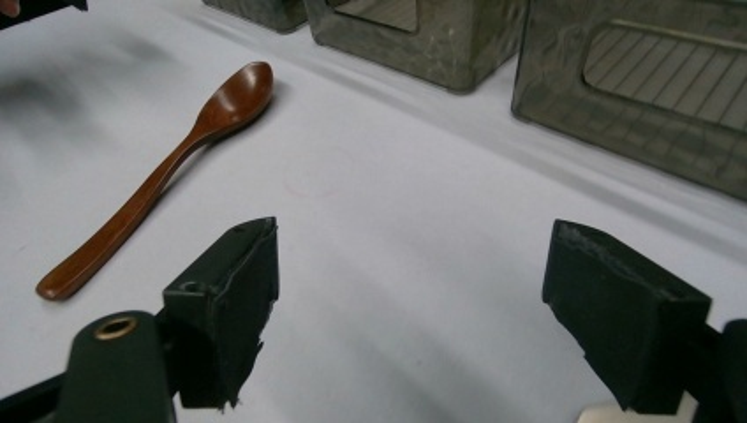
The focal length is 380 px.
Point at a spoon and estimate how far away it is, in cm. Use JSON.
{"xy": [236, 103], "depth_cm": 24.1}
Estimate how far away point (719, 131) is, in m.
0.151
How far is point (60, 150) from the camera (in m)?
0.262
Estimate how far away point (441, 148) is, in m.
0.209
